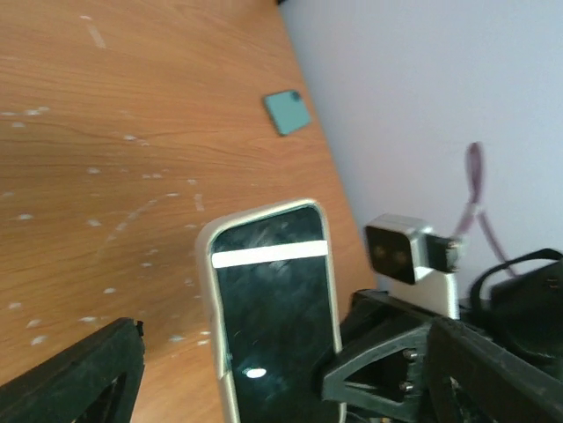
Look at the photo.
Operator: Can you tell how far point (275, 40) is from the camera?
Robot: 692 mm.
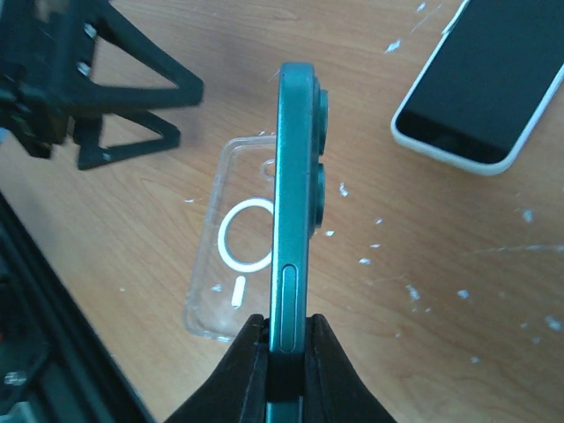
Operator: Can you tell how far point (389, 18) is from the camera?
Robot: 271 mm.
